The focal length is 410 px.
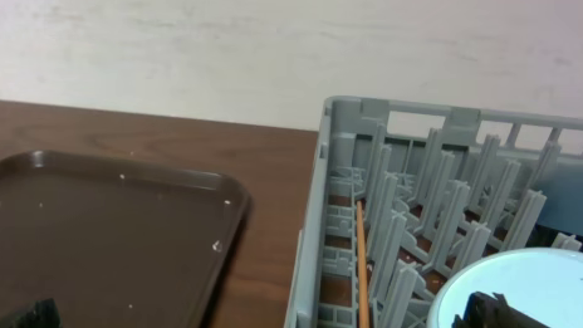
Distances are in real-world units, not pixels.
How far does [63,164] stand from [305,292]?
40.1 cm

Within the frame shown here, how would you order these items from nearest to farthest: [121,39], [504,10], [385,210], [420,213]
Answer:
[385,210] < [420,213] < [504,10] < [121,39]

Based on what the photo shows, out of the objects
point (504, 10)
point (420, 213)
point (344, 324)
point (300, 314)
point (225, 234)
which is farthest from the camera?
point (504, 10)

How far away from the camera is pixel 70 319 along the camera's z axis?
0.922 feet

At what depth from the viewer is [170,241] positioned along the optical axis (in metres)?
0.370

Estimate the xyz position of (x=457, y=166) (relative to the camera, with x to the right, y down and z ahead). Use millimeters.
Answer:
(184, 4, 474)

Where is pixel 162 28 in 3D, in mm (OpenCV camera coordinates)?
(-186, -195, 580)

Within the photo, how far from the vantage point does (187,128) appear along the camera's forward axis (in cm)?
59.9

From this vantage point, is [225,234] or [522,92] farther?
[522,92]

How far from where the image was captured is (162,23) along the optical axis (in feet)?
1.895

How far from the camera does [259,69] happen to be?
595 millimetres

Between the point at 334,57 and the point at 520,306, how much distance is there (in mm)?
429

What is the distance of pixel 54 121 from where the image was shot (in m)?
0.594

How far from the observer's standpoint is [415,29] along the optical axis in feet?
1.827

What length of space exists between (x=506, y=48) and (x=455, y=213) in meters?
0.318

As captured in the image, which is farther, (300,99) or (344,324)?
(300,99)

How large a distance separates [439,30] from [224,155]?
1.059 feet

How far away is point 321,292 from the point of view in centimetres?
32.2

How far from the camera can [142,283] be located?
32.0 centimetres

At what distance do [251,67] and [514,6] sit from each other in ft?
1.119

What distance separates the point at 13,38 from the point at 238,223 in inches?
19.92

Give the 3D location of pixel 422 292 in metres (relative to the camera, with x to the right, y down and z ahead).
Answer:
(0.101, 0.100, 0.324)
